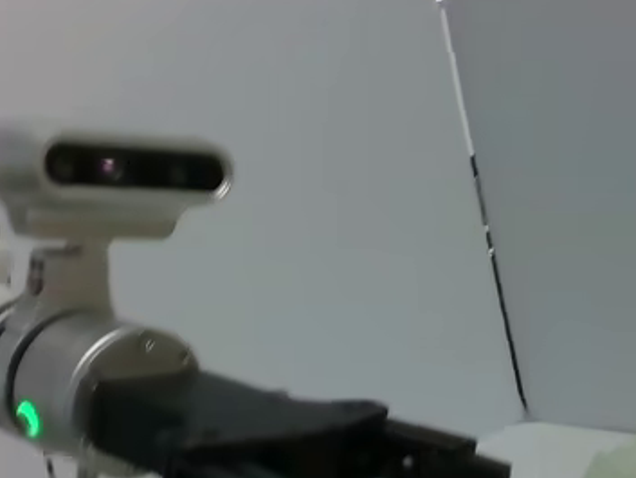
### Give me the depth of the surface at column 519, row 341.
(a) 1.908 m
(b) 0.688 m
(c) 1.358 m
(d) 0.966 m
d

### Give me the depth of the surface at column 404, row 118.
(a) 0.509 m
(b) 0.951 m
b

### Give me the depth of the surface at column 319, row 29.
(a) 0.481 m
(b) 3.454 m
(c) 1.790 m
(d) 0.928 m
d

### Give me the depth of the surface at column 599, row 181.
(a) 0.824 m
(b) 1.313 m
(c) 0.517 m
a

### Give me the depth of the surface at column 627, row 121.
(a) 1.188 m
(b) 0.781 m
b

### Give me the depth of the surface at column 240, row 8.
(a) 0.906 m
(b) 1.924 m
a

### Range to the surface at column 182, row 42?
(a) 0.889 m
(b) 0.602 m
a

